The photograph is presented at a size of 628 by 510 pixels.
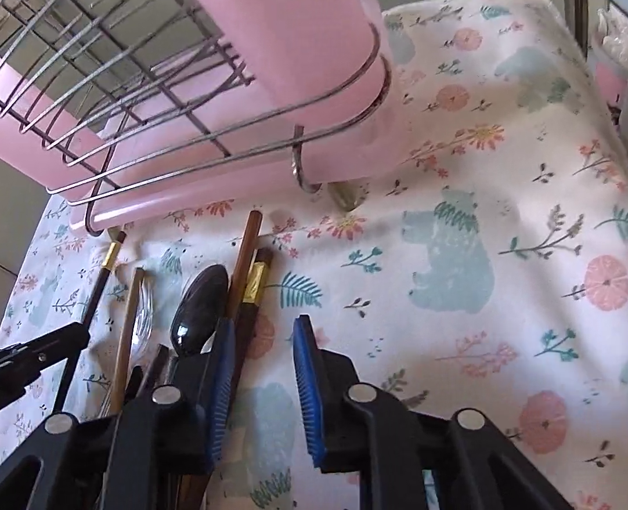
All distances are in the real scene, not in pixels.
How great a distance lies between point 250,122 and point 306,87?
3.2 centimetres

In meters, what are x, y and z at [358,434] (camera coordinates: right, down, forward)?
(0.011, 0.040, 0.073)

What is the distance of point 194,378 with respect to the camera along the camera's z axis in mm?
86

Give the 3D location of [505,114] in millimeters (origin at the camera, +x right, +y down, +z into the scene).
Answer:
(101, -69, 155)

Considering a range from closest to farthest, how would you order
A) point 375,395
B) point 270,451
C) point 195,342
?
point 375,395 < point 270,451 < point 195,342

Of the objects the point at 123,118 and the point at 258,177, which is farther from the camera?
the point at 123,118

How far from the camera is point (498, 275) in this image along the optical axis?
0.134 meters

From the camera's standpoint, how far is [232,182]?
0.582 feet

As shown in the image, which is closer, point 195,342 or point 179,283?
point 195,342

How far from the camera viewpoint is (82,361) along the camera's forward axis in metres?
0.202

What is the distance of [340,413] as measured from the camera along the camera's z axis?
0.256 feet

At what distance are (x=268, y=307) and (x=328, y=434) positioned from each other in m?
0.103

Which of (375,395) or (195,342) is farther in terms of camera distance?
(195,342)

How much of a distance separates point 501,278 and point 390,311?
4.9 centimetres

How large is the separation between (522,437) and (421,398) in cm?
4.3

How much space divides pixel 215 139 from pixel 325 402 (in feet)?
0.441

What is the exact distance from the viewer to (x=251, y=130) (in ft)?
0.572

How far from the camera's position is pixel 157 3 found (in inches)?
27.88

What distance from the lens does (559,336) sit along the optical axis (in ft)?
0.357

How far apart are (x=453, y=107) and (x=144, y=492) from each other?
0.210m

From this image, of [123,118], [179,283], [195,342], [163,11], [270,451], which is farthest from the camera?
[163,11]

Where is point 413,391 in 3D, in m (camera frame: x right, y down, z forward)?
(0.039, 0.052, 0.126)

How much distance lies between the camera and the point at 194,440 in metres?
0.067
